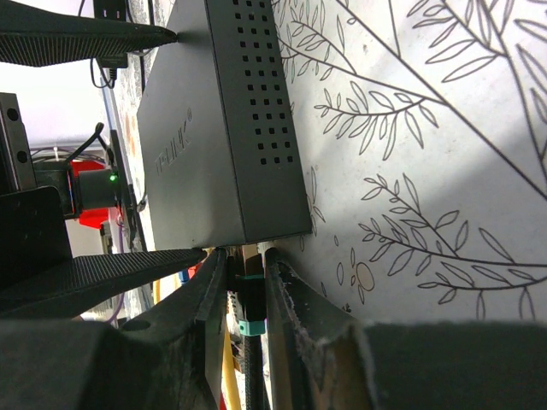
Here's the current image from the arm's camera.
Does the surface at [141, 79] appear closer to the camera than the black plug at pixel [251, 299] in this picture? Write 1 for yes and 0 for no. 0
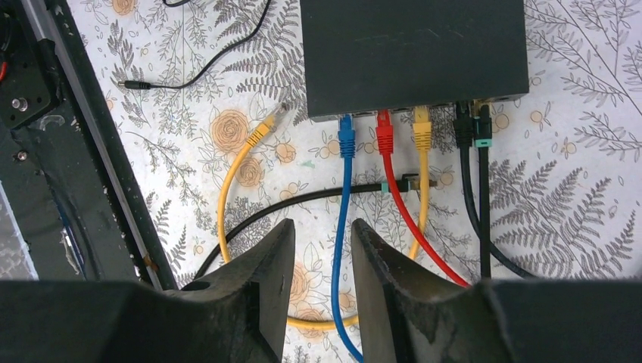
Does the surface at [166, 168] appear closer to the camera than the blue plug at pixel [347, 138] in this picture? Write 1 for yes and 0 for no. 0
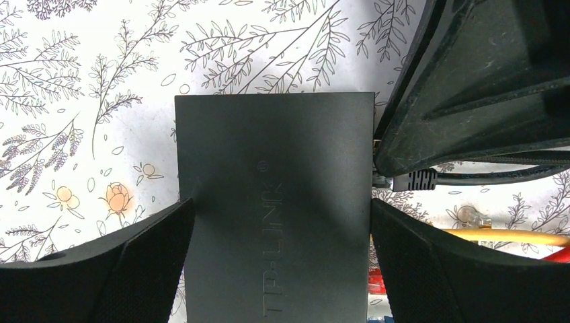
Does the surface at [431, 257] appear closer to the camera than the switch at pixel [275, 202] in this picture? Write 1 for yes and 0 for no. 1
